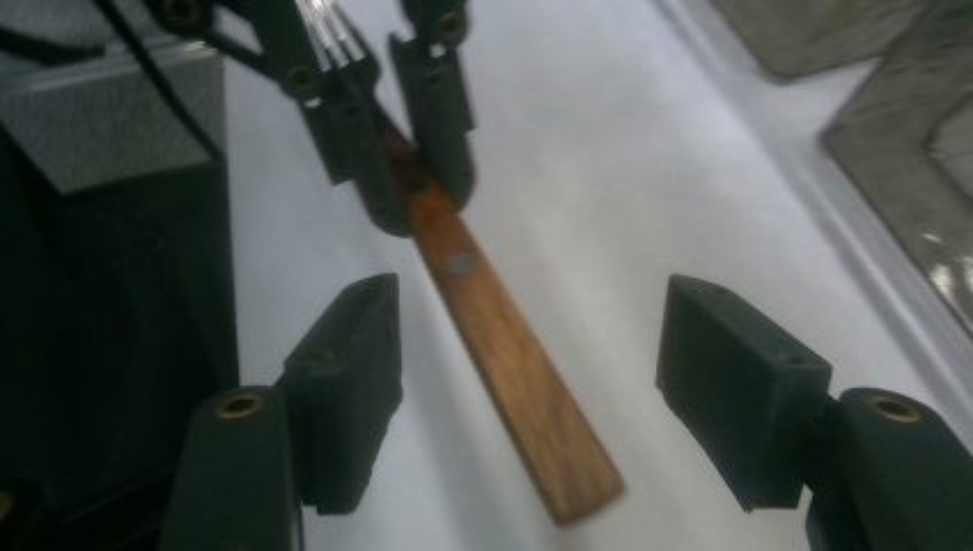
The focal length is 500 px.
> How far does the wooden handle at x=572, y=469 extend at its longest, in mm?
84 mm.
